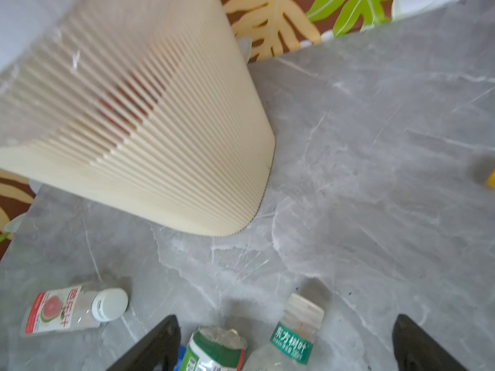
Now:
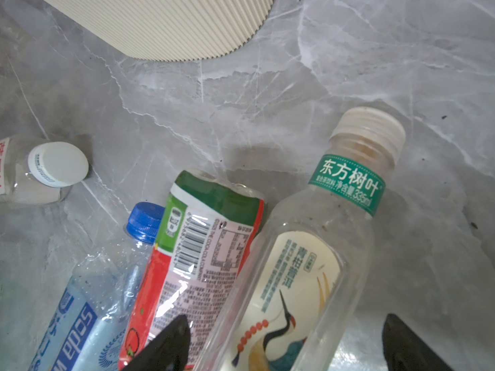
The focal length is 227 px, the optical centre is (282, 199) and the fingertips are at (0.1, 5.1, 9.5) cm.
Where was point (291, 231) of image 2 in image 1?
out of view
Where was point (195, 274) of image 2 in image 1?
out of view
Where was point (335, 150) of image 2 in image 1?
[284, 320]
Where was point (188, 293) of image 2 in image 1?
out of view
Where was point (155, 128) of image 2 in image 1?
[179, 278]
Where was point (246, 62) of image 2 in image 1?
[241, 241]
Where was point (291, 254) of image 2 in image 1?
out of view
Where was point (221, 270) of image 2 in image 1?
out of view
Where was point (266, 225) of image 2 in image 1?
[243, 370]
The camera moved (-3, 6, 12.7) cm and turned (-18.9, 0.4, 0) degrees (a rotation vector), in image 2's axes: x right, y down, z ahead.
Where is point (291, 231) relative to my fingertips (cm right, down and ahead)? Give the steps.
In image 1: out of view, so can't triangulate
Depth ≈ 10.9 cm
Right of the camera = (x - centre x) × depth / focal length = (291 - 282) × 10.9 / 227 = 0.4 cm
Down from the camera = (y - centre y) × depth / focal length = (231 - 199) × 10.9 / 227 = 1.5 cm
From the fingertips = (right, down, depth) - fingertips = (0.4, 1.5, 10.9) - (0.1, 5.1, 9.5) = (0.3, -3.6, 1.4) cm
Between the fingers? no
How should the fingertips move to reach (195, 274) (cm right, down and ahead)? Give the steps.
In image 1: out of view, so can't triangulate
Depth ≈ 12.3 cm
Right of the camera ≈ -4.8 cm
Down from the camera ≈ 3.8 cm
From the fingertips = (right, down, depth) - fingertips = (-4.8, 3.8, 12.3) - (0.1, 5.1, 9.5) = (-4.9, -1.3, 2.8) cm
Between the fingers? no
